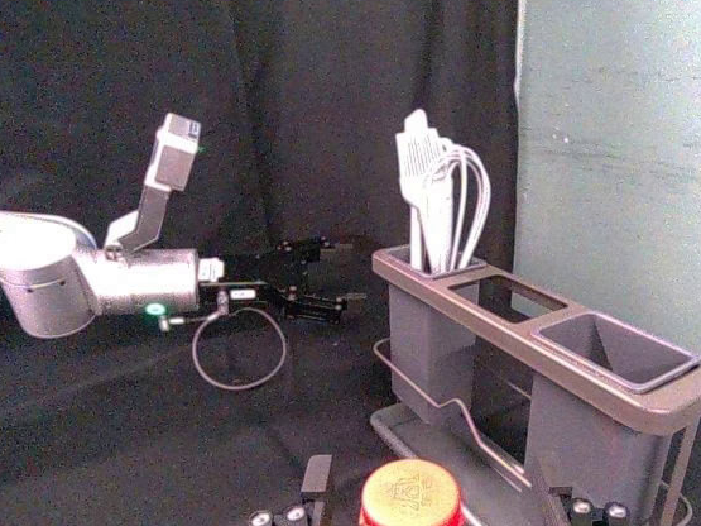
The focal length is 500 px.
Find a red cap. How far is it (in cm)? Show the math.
Pixel: (409, 513)
Edges: (360, 519), (462, 519)
Span in pixels = 462 - 360 = 102 px
Actual span ≈ 2.9 cm
Distance from the camera = focal length · actual span / span in pixels = 500 · 2.9 / 102 = 14.2 cm
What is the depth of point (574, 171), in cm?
86.9
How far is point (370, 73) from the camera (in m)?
0.86
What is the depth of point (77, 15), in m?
0.67
